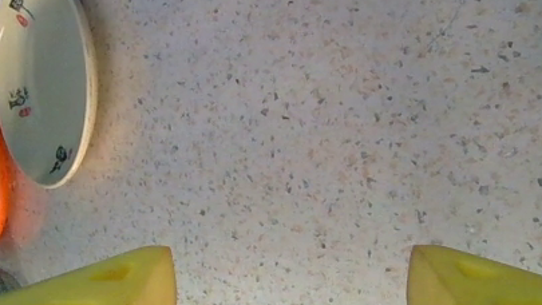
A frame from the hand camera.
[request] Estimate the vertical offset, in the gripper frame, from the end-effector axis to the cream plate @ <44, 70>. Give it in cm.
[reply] Down by 8.8 cm.
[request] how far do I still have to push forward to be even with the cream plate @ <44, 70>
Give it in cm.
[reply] 27.0 cm.
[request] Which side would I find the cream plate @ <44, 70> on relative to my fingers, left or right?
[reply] Left.
